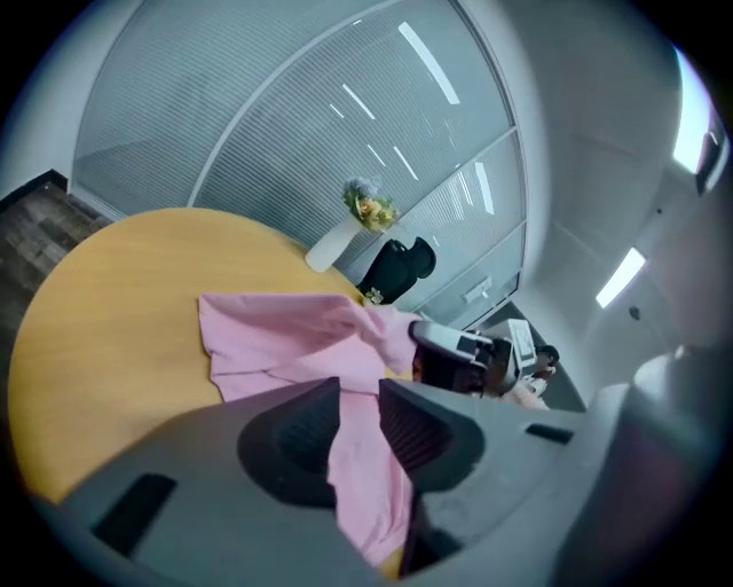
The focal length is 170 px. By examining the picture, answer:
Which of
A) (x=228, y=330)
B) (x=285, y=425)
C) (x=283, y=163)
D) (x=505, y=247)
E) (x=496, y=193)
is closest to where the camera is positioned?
(x=285, y=425)

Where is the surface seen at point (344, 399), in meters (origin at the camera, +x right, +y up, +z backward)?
(-0.039, -0.221, -0.326)

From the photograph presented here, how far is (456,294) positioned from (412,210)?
4.749 ft

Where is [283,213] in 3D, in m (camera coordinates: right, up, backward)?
(-0.464, 0.466, -0.906)

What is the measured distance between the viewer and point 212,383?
17.1 cm

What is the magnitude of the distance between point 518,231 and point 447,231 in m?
1.209

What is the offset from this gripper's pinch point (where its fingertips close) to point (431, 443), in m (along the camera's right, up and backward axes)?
(0.022, -0.013, 0.050)

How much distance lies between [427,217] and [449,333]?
4.065ft

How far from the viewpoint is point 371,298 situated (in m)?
0.719

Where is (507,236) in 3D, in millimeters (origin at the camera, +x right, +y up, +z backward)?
(1670, 655, -1599)

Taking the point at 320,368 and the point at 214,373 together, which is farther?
the point at 320,368

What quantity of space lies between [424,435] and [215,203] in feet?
3.968

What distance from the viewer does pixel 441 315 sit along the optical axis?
7.939 ft

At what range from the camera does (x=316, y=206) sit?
94.1 centimetres

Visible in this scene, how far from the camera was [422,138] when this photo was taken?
2.547ft

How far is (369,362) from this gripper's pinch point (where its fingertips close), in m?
0.384

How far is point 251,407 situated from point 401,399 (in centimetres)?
7.4

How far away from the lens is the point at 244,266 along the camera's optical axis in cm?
35.6

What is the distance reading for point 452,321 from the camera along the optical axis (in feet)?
8.995

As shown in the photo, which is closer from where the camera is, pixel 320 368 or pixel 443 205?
pixel 320 368

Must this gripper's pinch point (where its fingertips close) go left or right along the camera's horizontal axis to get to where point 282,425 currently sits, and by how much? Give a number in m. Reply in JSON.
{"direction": "left", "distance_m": 0.039}

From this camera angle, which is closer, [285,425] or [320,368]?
[285,425]

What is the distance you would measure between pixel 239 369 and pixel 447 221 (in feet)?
4.991

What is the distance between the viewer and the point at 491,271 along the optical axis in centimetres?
200.6

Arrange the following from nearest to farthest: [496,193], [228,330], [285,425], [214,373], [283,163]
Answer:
1. [285,425]
2. [214,373]
3. [228,330]
4. [283,163]
5. [496,193]

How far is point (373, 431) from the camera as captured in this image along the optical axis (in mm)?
314

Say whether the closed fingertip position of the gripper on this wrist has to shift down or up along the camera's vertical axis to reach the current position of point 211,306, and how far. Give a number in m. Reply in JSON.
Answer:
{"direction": "up", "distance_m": 0.032}
